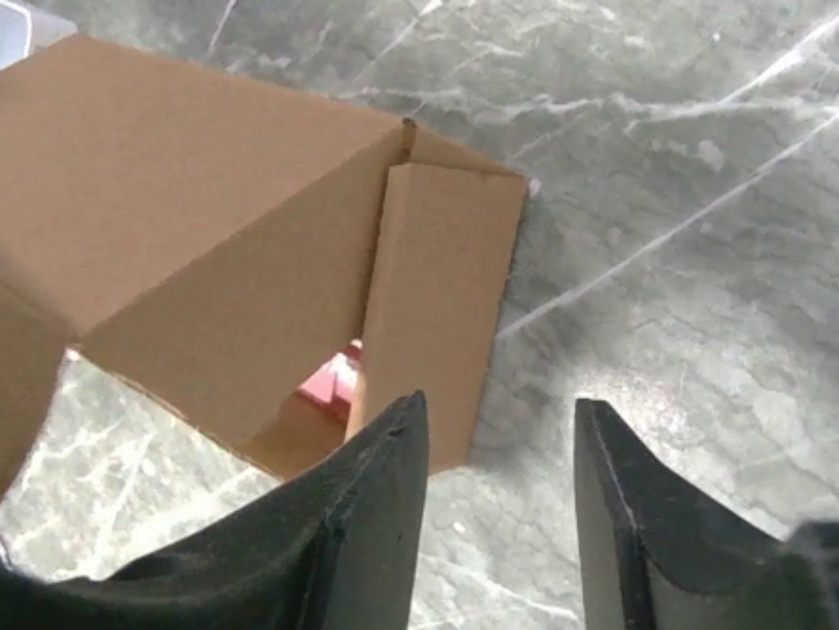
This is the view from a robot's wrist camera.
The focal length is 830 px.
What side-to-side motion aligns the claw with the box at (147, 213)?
8.2 centimeters to the left
